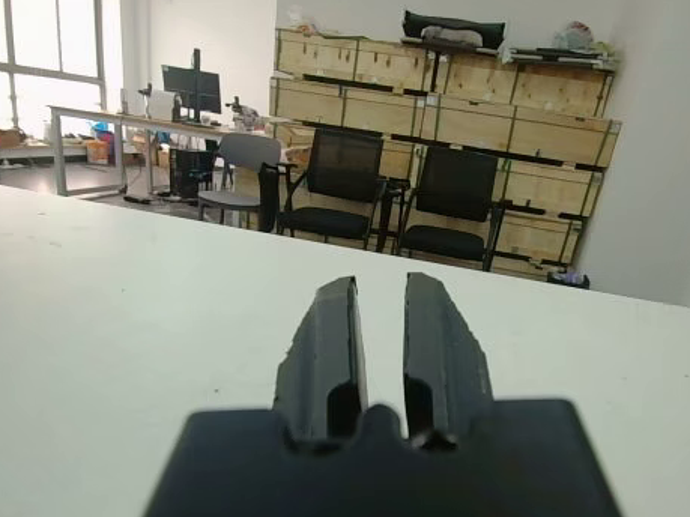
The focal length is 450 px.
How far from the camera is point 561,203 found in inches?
96.75

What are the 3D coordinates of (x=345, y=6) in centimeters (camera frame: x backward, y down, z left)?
(-302.8, -158.9, -1.1)

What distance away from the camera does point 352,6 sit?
3.012 metres

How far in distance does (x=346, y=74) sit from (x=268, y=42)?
1.201 metres

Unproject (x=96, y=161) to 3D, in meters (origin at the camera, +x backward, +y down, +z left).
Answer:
(-4.714, -0.923, 2.392)

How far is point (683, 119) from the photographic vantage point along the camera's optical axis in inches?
87.03

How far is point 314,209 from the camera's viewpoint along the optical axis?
8.514 feet

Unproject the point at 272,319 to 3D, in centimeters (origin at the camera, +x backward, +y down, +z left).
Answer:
(-38.7, 5.3, 6.1)

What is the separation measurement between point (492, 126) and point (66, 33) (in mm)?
4396

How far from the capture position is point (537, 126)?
2467 millimetres

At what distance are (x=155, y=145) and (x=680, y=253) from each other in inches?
168.19

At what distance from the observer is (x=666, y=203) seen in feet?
7.459

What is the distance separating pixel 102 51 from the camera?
4.856 meters

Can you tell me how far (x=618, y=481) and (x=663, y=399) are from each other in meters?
0.134

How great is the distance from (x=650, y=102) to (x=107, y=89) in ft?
15.828

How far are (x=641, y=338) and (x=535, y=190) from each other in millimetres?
2253

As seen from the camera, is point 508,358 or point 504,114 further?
point 504,114

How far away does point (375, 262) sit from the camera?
1.950 ft

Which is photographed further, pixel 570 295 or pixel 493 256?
pixel 493 256

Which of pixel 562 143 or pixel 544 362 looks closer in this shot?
pixel 544 362

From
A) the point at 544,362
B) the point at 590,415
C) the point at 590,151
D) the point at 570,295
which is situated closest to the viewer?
the point at 590,415

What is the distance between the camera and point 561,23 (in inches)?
103.51

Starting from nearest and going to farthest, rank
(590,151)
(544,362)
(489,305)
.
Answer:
(544,362) → (489,305) → (590,151)
